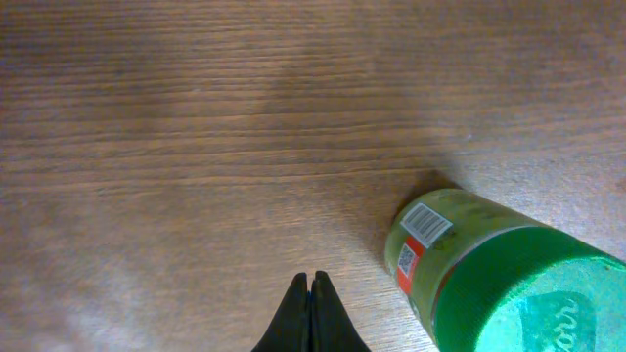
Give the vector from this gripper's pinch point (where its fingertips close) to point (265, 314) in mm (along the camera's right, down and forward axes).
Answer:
(-27, 44, 83)

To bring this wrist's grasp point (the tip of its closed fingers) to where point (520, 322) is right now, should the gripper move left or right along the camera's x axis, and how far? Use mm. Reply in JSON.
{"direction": "right", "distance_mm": 64}

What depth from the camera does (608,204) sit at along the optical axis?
191 millimetres

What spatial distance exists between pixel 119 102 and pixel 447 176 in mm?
170

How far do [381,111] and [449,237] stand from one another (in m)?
0.070

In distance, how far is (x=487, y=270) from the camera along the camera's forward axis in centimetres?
10.2

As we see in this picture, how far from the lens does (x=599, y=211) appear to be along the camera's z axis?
7.53 inches

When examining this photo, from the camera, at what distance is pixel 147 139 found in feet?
0.497

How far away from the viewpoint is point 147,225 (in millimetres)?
160

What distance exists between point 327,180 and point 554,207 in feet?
0.453

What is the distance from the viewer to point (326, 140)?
0.162m

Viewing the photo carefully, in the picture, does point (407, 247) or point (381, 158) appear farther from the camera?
point (381, 158)

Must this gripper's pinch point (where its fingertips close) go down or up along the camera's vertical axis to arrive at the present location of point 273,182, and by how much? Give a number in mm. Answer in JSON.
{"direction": "up", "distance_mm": 31}

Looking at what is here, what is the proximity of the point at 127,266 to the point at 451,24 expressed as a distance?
20.5 centimetres

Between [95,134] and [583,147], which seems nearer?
[95,134]

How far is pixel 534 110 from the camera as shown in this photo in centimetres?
17.2

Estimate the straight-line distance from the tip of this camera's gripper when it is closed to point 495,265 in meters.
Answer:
0.060

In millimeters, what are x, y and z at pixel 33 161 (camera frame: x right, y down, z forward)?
(-132, -7, 148)

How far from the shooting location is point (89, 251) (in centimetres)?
15.9

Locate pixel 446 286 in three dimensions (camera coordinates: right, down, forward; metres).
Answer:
(0.046, 0.039, 0.111)

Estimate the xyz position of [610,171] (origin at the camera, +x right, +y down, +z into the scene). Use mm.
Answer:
(176, -3, 186)

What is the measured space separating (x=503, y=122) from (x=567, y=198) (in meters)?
0.066

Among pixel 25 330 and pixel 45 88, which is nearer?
pixel 45 88

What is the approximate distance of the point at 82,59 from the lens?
14.1 cm
